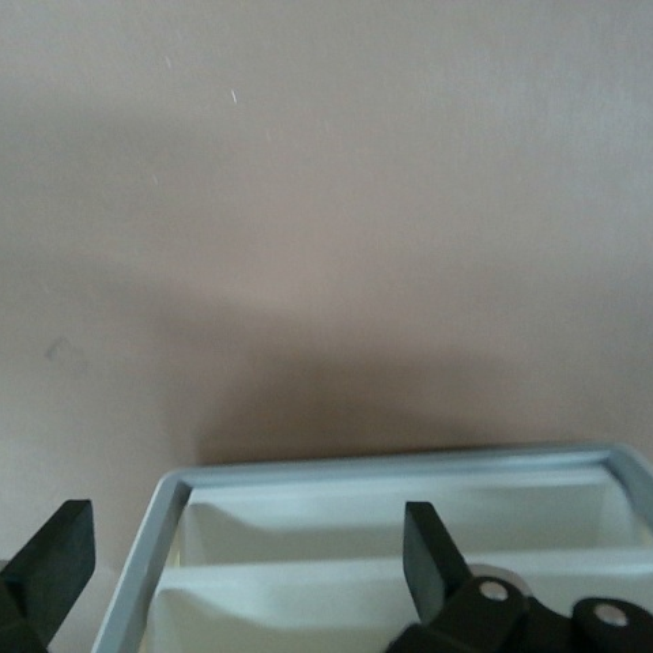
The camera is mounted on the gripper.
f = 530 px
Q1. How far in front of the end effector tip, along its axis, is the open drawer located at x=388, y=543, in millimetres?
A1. 154

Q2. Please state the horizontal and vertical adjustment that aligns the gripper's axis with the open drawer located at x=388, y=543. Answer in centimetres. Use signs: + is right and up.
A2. (8, -8)

